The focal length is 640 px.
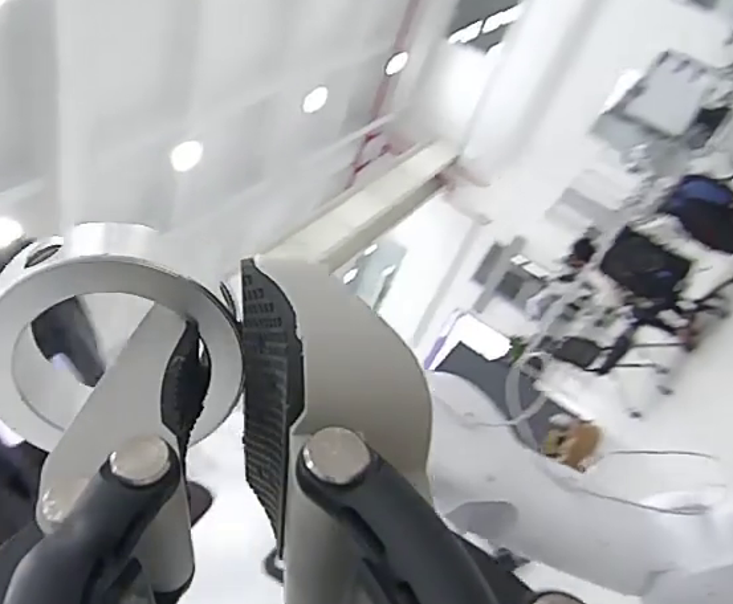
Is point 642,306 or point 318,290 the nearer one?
point 318,290

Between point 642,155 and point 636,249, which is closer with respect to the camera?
point 636,249

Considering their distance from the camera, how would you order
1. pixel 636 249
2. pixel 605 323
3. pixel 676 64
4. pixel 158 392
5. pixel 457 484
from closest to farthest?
pixel 158 392
pixel 457 484
pixel 636 249
pixel 605 323
pixel 676 64

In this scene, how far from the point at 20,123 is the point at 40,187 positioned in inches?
17.15

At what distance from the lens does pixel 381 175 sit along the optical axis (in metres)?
6.83

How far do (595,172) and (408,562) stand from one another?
5866mm

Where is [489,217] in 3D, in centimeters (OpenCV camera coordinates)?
(115.0, -81.4, 649.3)

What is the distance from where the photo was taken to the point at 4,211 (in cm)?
365.8

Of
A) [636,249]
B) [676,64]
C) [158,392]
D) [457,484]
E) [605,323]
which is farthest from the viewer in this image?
[676,64]

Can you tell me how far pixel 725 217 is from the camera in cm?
325.6

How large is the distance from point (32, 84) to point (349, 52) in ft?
9.35

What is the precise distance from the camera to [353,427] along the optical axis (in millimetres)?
98

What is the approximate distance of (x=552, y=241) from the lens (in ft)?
19.80

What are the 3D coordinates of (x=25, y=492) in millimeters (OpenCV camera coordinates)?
(-225, 126, 387)

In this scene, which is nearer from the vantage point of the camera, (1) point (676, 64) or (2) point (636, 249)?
(2) point (636, 249)

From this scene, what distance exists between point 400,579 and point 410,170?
267.70 inches

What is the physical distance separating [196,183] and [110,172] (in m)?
0.86

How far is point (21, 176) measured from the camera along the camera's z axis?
3.66 meters

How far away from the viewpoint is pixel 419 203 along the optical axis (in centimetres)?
685.2

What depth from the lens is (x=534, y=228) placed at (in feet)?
20.31

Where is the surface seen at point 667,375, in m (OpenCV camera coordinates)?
(1.701, 0.435, 3.858)

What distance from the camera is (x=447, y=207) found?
677.8 cm

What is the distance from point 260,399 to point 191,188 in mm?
5020
